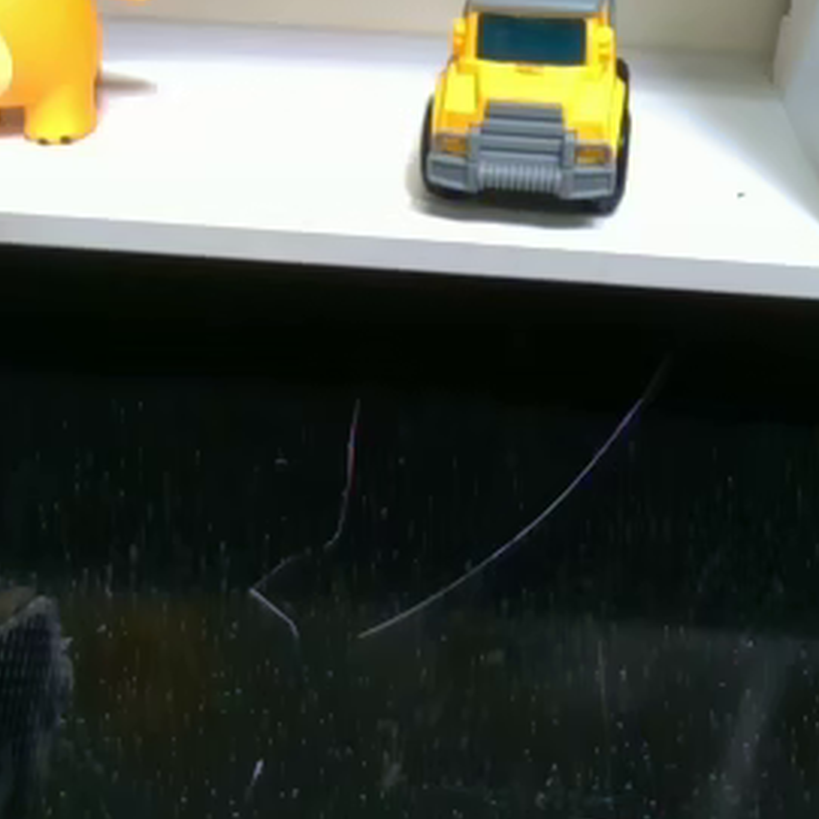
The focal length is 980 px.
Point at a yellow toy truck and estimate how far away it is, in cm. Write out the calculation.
Position in the image: (527, 131)
Edges: (451, 59), (626, 77)
Apparent span = √((626 - 451)² + (77 - 59)²) = 176 px
True span ≈ 5.3 cm
Distance from the camera = focal length · true span / apparent span = 980 · 5.3 / 176 = 29.5 cm
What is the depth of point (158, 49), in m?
0.422
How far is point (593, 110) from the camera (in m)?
0.282
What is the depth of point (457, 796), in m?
0.247
